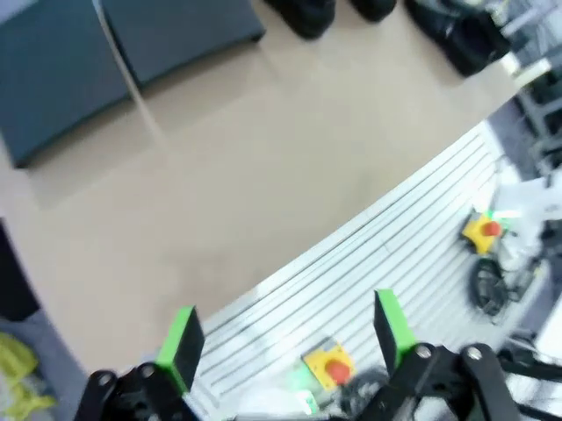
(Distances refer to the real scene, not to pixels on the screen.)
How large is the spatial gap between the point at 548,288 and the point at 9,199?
9.649 ft

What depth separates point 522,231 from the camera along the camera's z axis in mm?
679

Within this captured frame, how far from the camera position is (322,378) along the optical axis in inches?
21.36

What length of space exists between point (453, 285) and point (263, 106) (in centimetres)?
61.6

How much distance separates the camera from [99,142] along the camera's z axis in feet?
1.411

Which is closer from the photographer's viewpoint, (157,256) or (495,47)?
(157,256)

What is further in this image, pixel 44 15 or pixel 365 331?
pixel 365 331

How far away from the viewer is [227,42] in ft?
1.398

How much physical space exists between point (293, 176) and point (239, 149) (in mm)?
95

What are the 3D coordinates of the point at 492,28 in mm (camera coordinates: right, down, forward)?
(527, -470, 571)

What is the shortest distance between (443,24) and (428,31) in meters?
0.044

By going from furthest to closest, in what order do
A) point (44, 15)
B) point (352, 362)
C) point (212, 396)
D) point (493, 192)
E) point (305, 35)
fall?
1. point (493, 192)
2. point (352, 362)
3. point (212, 396)
4. point (305, 35)
5. point (44, 15)

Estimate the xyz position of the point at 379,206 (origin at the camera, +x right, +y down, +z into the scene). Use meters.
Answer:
(0.215, -0.020, 0.679)

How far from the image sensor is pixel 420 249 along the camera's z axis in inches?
27.28

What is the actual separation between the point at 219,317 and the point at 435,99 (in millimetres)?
623

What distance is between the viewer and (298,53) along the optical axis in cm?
52.2

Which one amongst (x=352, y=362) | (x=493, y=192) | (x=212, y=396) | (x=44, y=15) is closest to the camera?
(x=44, y=15)

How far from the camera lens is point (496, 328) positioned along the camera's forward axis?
727mm

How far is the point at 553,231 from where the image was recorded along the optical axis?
1506mm

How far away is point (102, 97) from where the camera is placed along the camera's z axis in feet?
1.220

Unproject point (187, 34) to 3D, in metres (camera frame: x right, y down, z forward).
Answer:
(-0.140, -0.269, 0.405)

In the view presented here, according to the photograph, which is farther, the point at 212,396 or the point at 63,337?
the point at 212,396

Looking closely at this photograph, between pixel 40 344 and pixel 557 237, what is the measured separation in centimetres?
293.8
